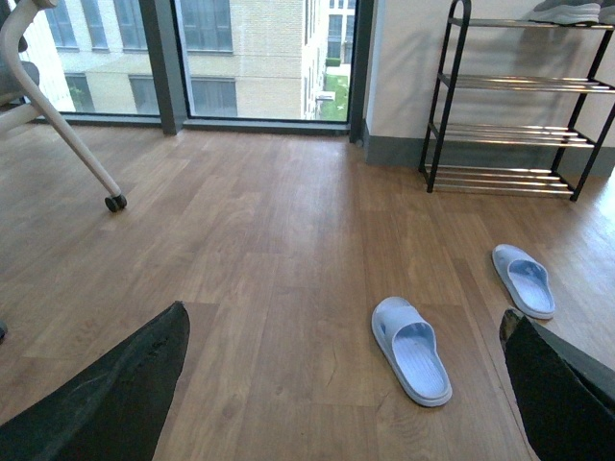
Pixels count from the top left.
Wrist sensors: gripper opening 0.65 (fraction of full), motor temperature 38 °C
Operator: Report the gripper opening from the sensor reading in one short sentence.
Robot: The gripper opening is 0.65 of full.
Operator: How far are the spot at pixel <538, 375> and the rack at <520, 84> from each other? Tell me briefly.
Robot: About 137.0 cm, straight-line.
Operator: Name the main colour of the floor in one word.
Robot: Brown
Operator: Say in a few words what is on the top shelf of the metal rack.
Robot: A pair of grey shoes
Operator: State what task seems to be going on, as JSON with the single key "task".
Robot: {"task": "picking up footwear from the floor, possibly to put it on the rack"}
Operator: Guess how far the spot at pixel <462, 193> is from the lens. Tell me briefly.
Robot: 126.7 cm from the camera.
